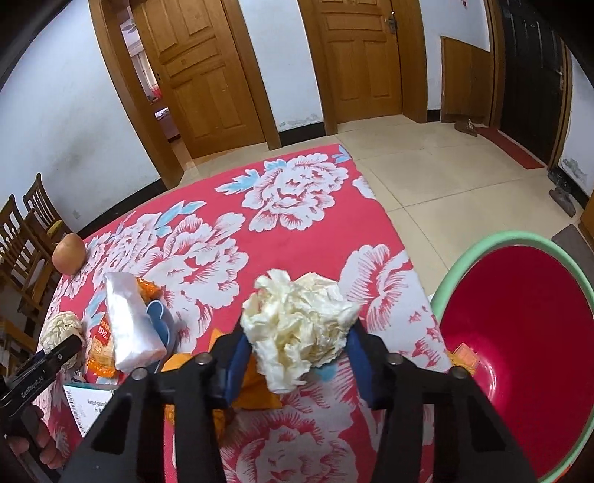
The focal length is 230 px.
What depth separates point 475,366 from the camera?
0.246m

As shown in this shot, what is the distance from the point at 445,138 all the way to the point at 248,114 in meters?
1.563

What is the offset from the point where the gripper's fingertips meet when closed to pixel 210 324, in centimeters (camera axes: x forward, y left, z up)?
(1.7, 6.2, -1.0)

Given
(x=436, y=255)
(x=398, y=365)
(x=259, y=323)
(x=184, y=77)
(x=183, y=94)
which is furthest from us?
(x=183, y=94)

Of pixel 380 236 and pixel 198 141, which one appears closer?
pixel 380 236

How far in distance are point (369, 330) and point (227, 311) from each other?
95mm

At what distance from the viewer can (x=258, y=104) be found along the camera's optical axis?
1.303 meters

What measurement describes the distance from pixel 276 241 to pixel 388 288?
3.71 inches

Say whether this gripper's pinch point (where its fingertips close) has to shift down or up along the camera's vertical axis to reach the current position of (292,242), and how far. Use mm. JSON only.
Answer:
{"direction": "up", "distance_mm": 48}

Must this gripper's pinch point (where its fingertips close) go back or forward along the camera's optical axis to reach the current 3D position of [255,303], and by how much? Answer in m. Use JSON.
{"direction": "back", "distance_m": 0.020}

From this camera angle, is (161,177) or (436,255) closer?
(436,255)

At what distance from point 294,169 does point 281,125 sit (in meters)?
1.487

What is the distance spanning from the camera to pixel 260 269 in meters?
0.168

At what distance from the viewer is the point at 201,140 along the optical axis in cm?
172.4

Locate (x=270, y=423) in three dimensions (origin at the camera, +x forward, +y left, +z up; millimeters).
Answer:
(99, 15, -90)

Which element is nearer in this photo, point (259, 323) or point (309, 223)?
point (259, 323)

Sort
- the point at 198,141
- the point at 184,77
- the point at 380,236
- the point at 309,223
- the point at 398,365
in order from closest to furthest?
the point at 398,365 < the point at 380,236 < the point at 309,223 < the point at 184,77 < the point at 198,141

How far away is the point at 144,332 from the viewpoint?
0.380ft

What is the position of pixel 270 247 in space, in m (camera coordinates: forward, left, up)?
(0.179, 0.021, 0.008)

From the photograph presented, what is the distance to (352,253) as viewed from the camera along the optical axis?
15.9 centimetres

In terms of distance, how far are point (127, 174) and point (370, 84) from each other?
2.159 metres

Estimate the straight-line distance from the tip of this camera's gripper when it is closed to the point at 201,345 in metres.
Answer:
0.070

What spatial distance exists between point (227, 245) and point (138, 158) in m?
1.784

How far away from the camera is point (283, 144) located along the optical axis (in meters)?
1.567

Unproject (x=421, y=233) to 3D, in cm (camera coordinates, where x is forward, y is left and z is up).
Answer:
(83.7, -50.9, 10.1)

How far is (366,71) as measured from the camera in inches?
53.80

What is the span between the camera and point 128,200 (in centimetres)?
153.9
